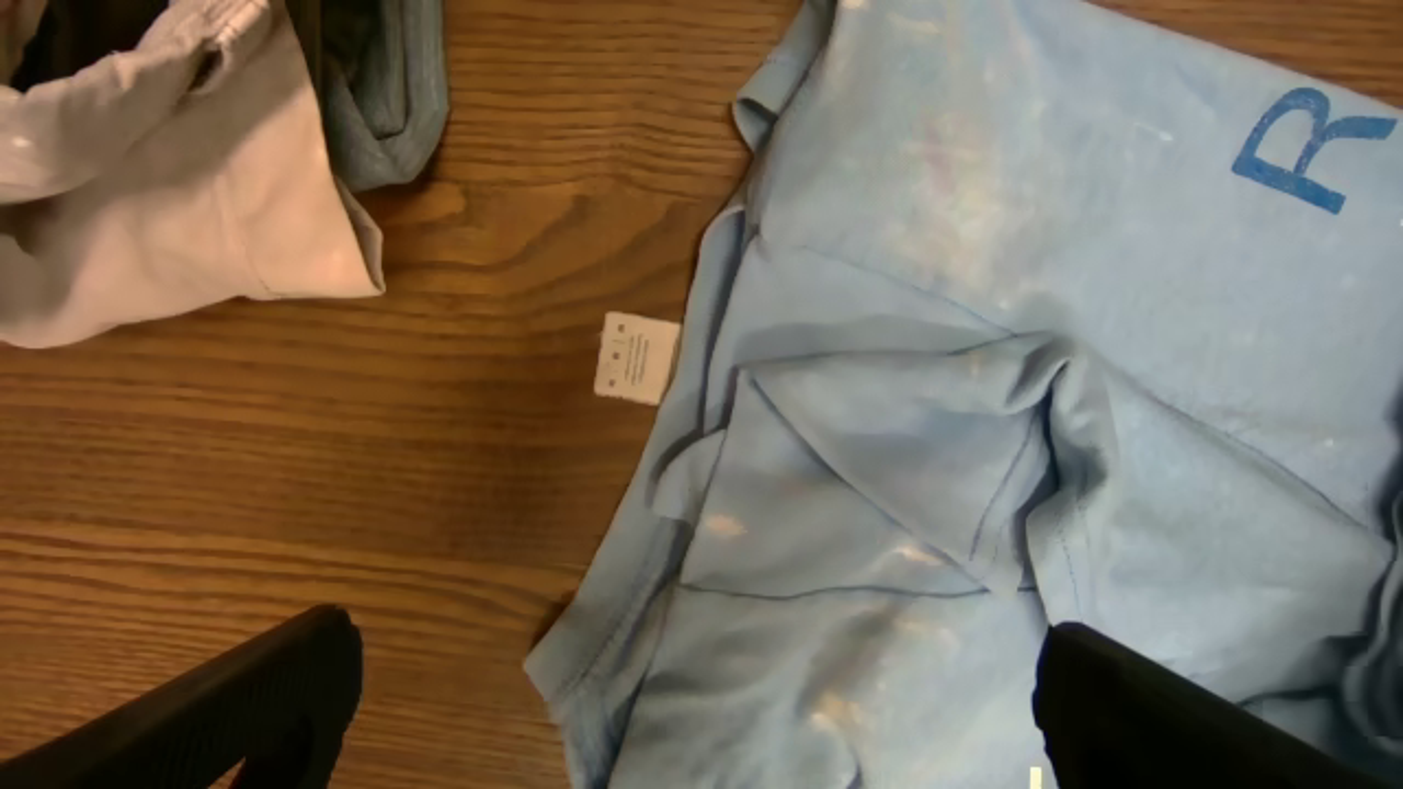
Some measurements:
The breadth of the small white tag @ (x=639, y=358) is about 2.3cm.
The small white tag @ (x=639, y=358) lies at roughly 22.6cm from the camera.
